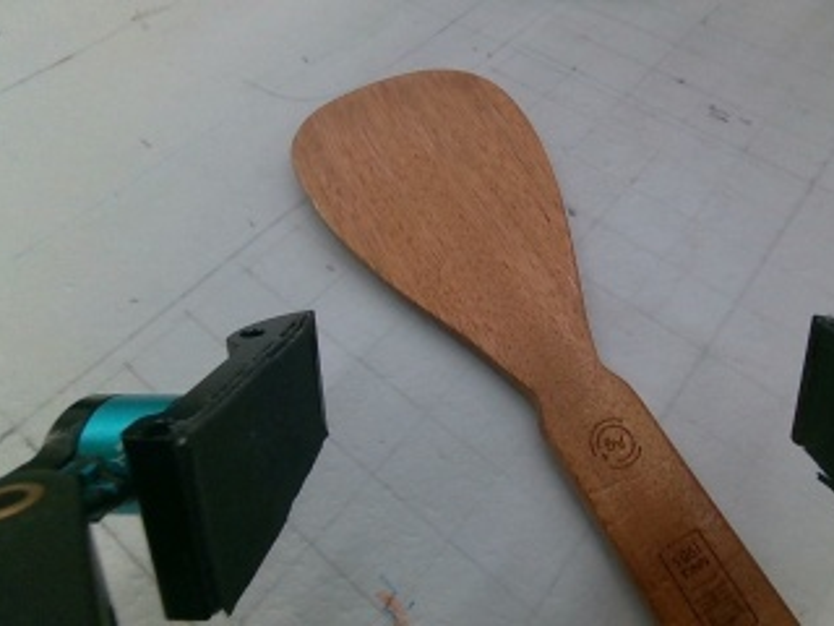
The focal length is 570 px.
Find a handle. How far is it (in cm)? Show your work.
Position in the image: (697, 572)
Edges: (615, 544), (699, 486)
Apparent size = √((699 - 615)² + (544 - 486)²) = 102 px
True size ≈ 2.3 cm
Depth = focal length · true size / apparent size = 570 · 2.3 / 102 = 12.9 cm
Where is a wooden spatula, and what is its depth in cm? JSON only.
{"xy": [420, 160], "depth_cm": 17.9}
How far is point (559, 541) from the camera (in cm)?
12.8
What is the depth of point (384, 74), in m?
0.213
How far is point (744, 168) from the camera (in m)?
0.190
